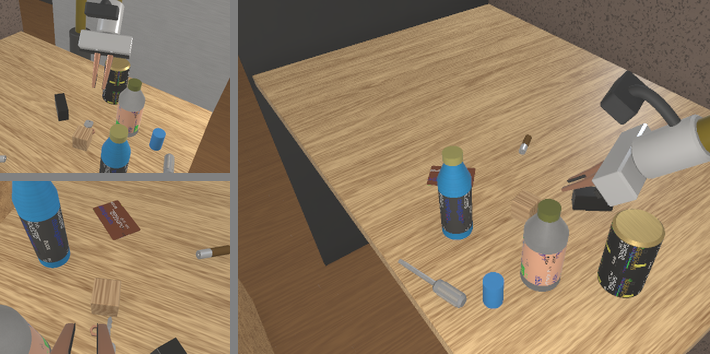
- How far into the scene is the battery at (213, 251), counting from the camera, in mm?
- 322 millimetres
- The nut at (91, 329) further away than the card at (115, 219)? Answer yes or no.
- no
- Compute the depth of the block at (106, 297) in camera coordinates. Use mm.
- 241 millimetres
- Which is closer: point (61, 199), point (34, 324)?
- point (34, 324)
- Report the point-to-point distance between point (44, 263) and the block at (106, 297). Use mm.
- 118 millimetres
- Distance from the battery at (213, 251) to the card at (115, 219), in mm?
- 166 millimetres
